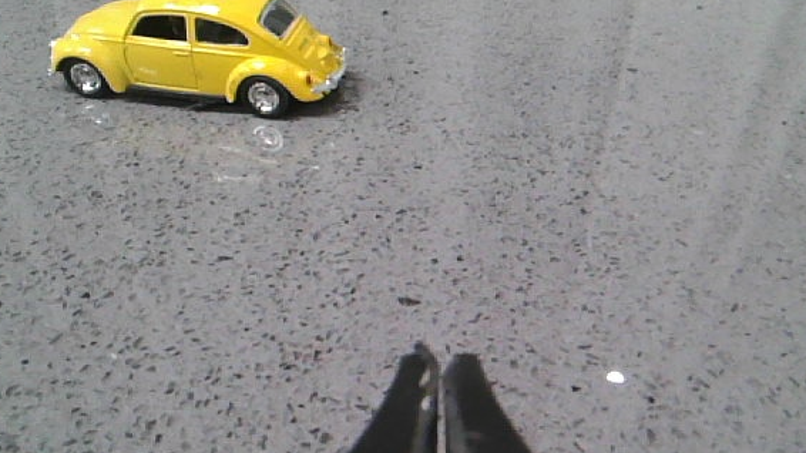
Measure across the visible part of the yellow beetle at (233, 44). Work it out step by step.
Real size: about 10.1 cm
Opposite edges: (73, 26), (344, 57)
Apparent size = sqrt((344 - 73)^2 + (57 - 26)^2) = 273 px
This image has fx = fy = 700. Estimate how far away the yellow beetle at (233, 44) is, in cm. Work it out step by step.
Distance = focal length * real size / apparent size = 700 * 10.1 / 273 = 25.9 cm
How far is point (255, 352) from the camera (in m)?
0.17
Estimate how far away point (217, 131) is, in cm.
25.6
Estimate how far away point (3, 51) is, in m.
0.30
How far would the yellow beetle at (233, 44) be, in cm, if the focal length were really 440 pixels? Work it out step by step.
Distance = focal length * real size / apparent size = 440 * 10.1 / 273 = 16.3 cm
